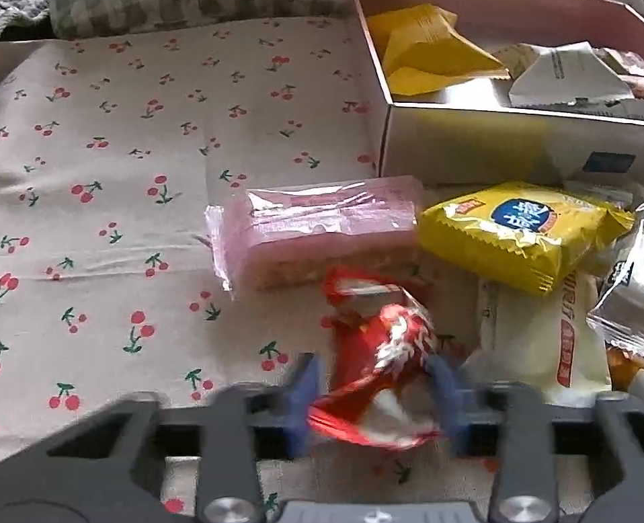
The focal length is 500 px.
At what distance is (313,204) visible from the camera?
0.203 m

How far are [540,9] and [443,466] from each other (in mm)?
367

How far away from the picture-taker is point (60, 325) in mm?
192

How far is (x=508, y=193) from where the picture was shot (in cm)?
20.1

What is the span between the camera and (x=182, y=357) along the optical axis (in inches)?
7.36

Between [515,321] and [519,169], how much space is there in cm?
9.5

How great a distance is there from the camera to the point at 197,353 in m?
0.188

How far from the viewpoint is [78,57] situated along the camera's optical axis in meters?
0.320

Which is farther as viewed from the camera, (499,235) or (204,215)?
(204,215)

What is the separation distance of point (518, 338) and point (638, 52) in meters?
0.326

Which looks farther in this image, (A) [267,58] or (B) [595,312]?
(A) [267,58]

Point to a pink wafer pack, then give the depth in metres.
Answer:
(313, 225), 0.194 metres

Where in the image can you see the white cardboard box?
(555, 154)

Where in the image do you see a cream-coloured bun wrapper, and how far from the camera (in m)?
[542, 336], 0.175 m

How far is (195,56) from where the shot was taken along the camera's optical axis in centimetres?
32.6

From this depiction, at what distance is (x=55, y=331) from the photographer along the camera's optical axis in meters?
0.190

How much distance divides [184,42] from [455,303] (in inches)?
10.79

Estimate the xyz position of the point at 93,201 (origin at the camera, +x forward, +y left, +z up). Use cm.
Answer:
(23.6, 11.8, 3.0)

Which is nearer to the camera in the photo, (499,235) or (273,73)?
(499,235)

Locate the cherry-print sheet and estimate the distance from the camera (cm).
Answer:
(64,195), 23.7 cm

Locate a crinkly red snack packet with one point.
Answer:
[380, 363]

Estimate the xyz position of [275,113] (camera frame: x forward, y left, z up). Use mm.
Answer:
(281, 28, 85)

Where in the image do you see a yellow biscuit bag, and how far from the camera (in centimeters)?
[521,228], 17.2 centimeters
